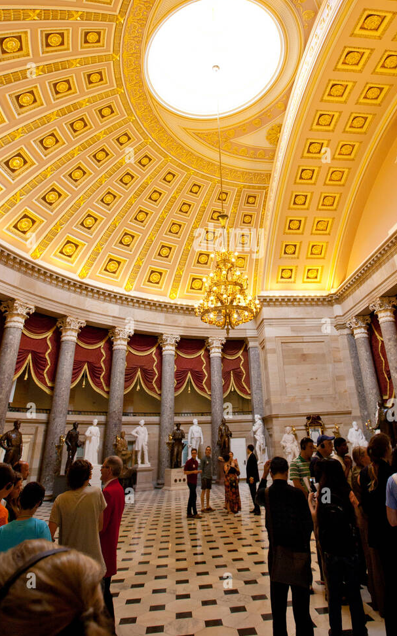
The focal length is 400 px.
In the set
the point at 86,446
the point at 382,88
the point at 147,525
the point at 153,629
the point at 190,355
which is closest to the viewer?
the point at 153,629

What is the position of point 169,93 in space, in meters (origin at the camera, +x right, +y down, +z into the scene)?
(-1.06, -8.21, 13.92)

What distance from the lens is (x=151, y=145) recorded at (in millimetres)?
14601

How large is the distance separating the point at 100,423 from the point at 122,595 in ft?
41.6

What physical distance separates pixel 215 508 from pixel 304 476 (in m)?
7.25

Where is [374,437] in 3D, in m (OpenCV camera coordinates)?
(1.53, 1.02, 3.53)

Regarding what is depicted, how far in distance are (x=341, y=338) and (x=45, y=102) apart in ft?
44.4

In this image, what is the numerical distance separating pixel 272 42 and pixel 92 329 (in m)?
12.6

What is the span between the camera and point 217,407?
17.5m

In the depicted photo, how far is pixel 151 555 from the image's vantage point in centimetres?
698

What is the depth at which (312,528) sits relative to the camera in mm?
3273

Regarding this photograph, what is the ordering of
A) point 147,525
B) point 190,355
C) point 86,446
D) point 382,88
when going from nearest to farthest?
point 147,525 < point 382,88 < point 86,446 < point 190,355

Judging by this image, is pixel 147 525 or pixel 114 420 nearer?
pixel 147 525

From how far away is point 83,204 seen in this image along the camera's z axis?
595 inches

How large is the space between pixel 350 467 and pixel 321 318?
1196cm

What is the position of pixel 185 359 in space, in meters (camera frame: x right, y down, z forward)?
(-0.52, 1.77, 18.59)

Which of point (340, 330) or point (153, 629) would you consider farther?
point (340, 330)

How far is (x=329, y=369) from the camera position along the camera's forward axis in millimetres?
16198

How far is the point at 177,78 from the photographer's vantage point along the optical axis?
45.6 ft

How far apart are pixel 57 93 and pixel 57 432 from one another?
10809 mm

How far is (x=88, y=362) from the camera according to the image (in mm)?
16534

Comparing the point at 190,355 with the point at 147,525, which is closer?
the point at 147,525

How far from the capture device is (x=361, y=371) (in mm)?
15002
